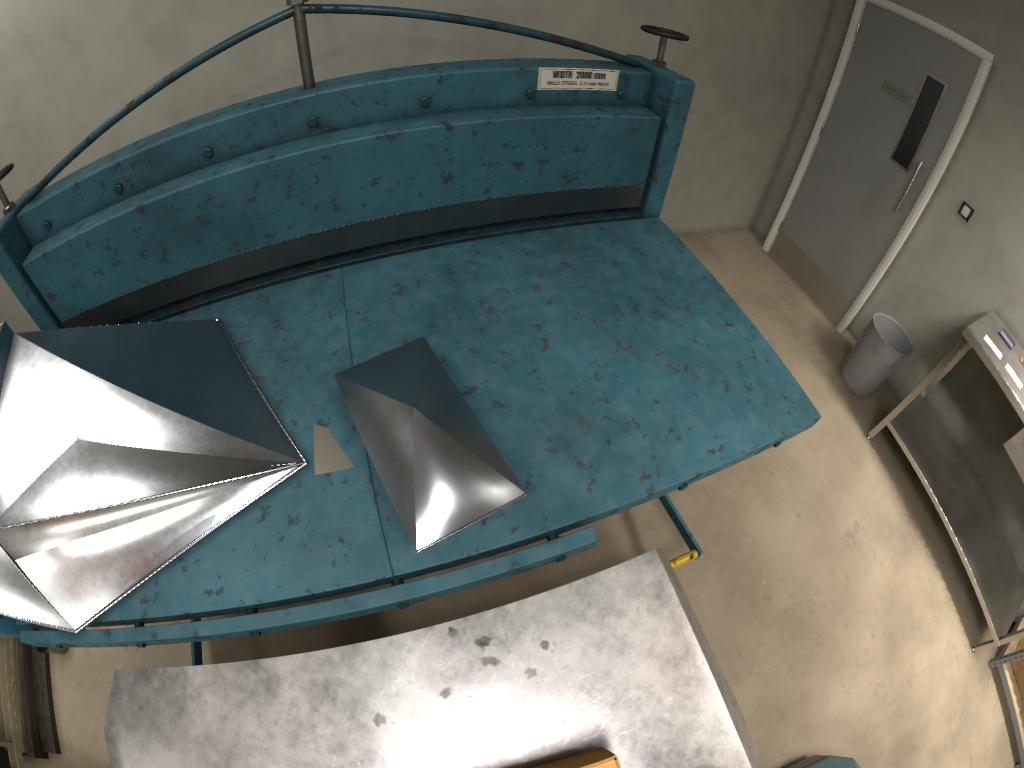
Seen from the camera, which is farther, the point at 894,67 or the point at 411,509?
the point at 894,67

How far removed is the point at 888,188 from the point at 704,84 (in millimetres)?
1228

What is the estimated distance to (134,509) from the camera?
2.096 ft

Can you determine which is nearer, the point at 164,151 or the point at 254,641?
the point at 164,151

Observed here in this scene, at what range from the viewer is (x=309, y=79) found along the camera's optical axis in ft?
2.886

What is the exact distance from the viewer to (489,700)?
1.846 ft

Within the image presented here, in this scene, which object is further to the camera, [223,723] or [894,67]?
[894,67]

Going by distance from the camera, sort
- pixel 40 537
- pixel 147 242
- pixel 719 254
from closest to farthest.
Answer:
pixel 40 537, pixel 147 242, pixel 719 254

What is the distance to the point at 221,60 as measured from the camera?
3.826 feet

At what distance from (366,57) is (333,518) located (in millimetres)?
1742

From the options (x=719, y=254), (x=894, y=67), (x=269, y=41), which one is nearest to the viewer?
(x=269, y=41)

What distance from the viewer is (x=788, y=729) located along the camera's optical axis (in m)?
1.095

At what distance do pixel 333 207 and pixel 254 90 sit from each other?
97.2 centimetres

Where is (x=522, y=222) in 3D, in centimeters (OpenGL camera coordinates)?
(3.3, 51.4, -135.5)

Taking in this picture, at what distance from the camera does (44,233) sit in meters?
0.739

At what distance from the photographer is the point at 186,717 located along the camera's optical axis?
46.5 centimetres

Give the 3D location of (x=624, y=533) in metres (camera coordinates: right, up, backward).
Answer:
(0.432, -0.574, -1.607)

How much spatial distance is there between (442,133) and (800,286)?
2.745 metres

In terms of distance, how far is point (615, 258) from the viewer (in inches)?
49.88

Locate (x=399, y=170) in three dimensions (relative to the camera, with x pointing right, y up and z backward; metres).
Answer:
(-0.295, 0.560, -1.051)

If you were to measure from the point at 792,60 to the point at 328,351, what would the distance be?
3044mm

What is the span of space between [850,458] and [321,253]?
2.515m

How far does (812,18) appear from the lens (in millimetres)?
1607
